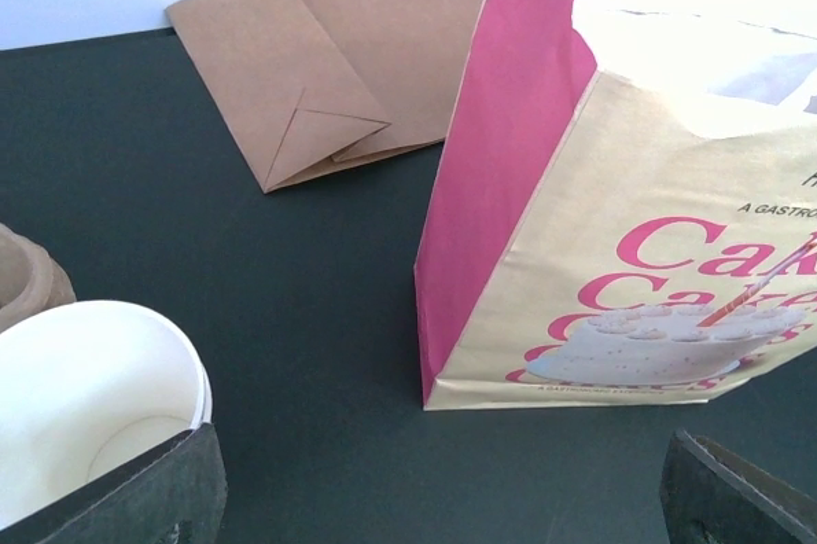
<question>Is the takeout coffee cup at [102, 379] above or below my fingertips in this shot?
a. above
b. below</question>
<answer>a.</answer>
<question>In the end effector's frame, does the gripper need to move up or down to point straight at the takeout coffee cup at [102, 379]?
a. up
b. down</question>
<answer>b.</answer>
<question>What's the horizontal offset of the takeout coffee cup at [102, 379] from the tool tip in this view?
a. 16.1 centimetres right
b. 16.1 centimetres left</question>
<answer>b.</answer>
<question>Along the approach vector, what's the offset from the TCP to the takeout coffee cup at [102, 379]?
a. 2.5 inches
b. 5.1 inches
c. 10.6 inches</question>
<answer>b.</answer>
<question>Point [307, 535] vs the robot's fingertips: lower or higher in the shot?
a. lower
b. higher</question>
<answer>a.</answer>
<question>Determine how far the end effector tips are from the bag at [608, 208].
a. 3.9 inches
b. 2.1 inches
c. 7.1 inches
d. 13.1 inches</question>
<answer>a.</answer>
